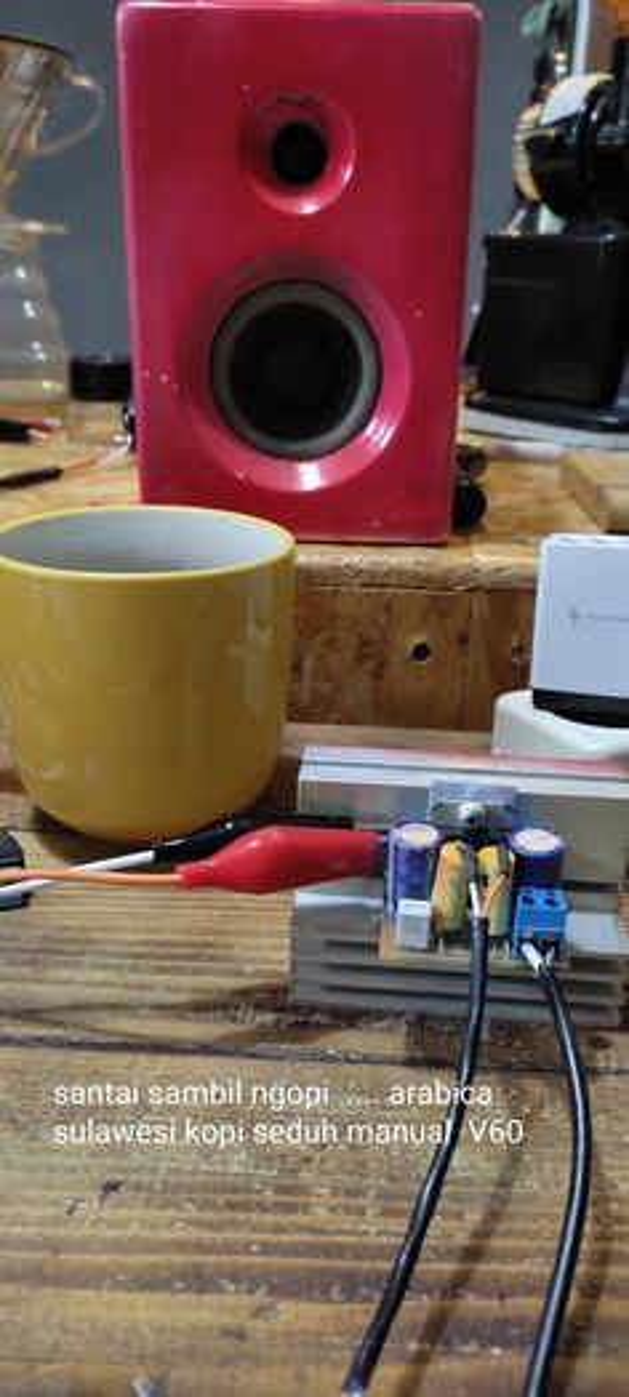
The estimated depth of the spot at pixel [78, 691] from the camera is 18 inches.
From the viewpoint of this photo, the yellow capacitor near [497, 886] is 16 inches away.
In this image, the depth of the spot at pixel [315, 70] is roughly 22 inches.
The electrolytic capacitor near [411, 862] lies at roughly 16 inches from the camera.
